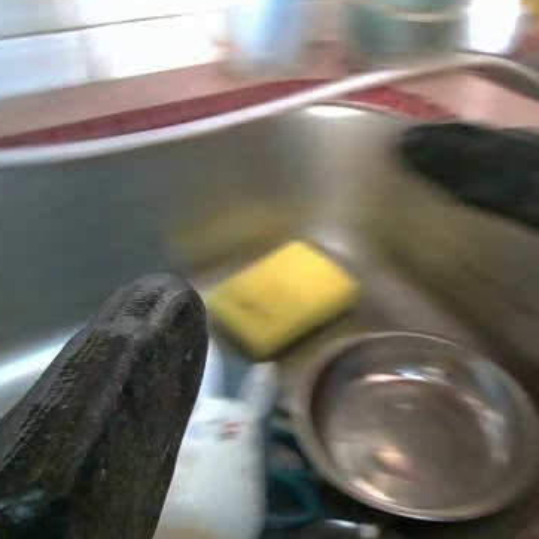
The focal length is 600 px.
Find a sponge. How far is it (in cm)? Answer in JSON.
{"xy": [295, 289], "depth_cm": 44.4}
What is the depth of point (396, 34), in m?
0.402
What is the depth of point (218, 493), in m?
0.272
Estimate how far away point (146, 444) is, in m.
0.076
